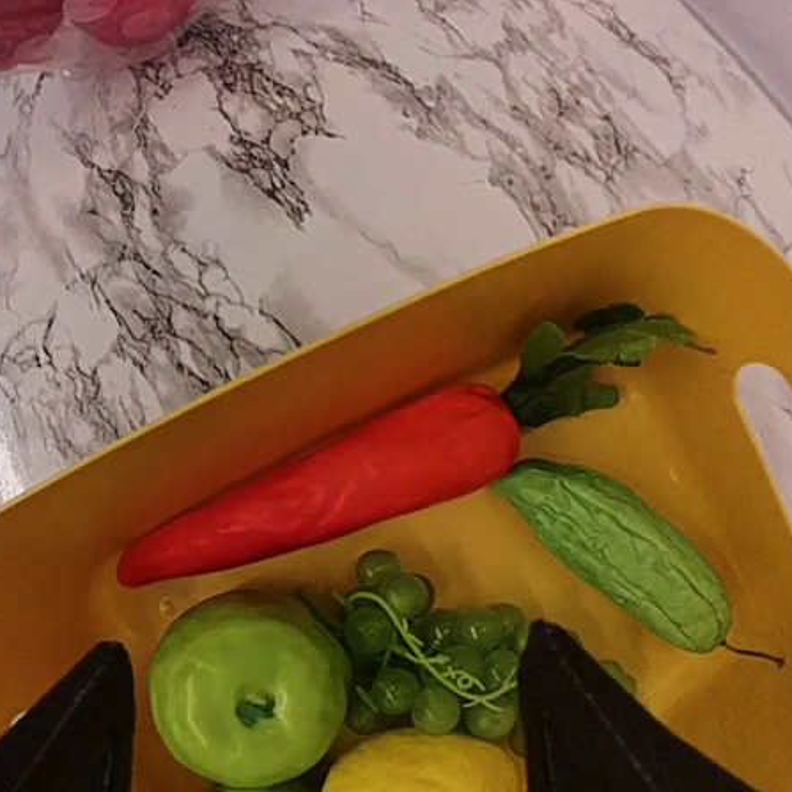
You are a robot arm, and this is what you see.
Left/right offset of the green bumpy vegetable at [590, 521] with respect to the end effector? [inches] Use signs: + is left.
-4.1
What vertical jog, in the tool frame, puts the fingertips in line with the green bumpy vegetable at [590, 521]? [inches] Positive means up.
-2.4
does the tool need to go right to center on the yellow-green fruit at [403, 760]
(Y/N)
Y
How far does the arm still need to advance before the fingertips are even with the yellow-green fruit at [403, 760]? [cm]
4.0
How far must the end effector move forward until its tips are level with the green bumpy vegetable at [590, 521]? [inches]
4.0
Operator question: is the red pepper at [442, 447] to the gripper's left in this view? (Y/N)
N
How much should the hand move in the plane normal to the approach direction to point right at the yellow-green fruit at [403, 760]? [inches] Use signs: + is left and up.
-1.2, -4.6
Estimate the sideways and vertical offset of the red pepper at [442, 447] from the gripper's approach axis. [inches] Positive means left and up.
-1.8, -1.5
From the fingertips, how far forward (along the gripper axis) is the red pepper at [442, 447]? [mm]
123
